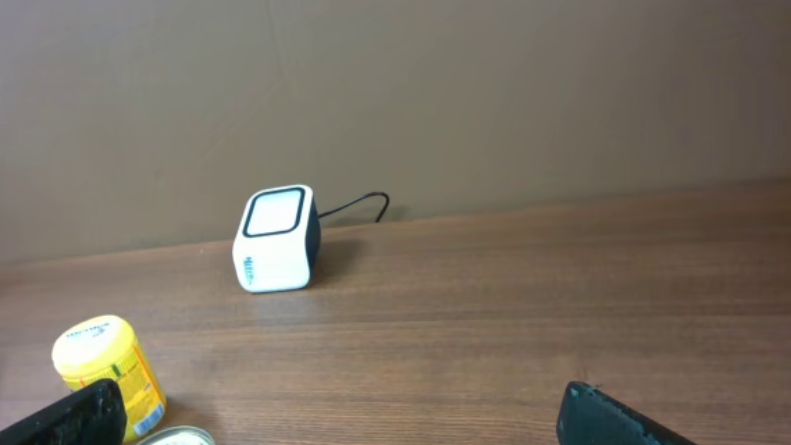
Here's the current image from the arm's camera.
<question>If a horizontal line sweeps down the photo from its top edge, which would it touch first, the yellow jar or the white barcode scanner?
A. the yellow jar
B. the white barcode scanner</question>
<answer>B</answer>
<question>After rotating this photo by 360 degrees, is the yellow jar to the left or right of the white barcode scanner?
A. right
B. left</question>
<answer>B</answer>
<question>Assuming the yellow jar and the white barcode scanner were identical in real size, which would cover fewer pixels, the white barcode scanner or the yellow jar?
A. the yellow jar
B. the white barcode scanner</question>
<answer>B</answer>
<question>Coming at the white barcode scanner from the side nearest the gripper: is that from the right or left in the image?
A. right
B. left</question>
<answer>A</answer>
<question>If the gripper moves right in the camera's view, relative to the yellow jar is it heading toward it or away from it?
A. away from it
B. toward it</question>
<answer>A</answer>
